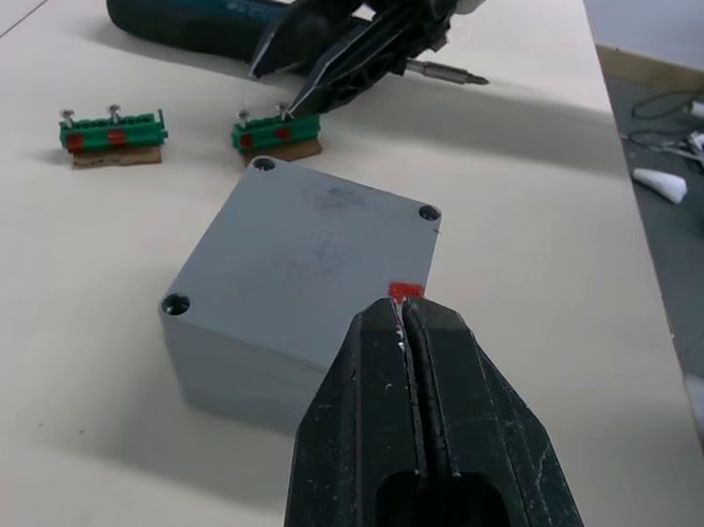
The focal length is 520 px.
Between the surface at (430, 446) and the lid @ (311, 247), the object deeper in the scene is the lid @ (311, 247).
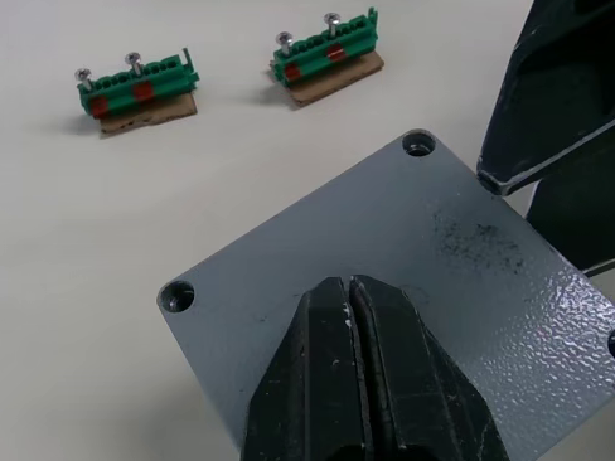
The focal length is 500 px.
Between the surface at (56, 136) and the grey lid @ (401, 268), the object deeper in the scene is the surface at (56, 136).
